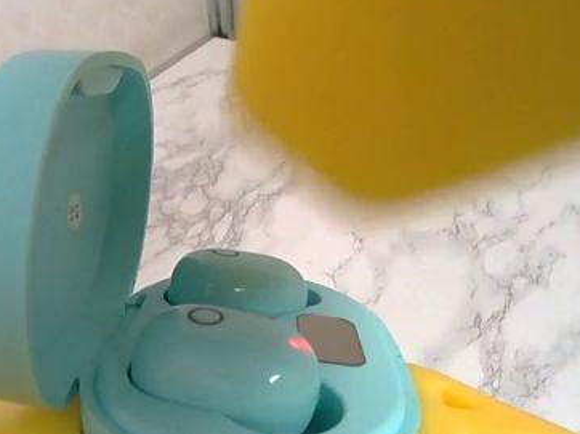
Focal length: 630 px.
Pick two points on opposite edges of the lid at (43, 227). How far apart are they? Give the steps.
Real size ~ 3.6 cm
Edges: (19, 400), (69, 52)
Size in the image = sqrt((69 - 19)**2 + (400 - 52)**2) = 352 px
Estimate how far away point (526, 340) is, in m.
0.440
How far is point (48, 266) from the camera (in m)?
0.073
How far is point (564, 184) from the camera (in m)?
0.566
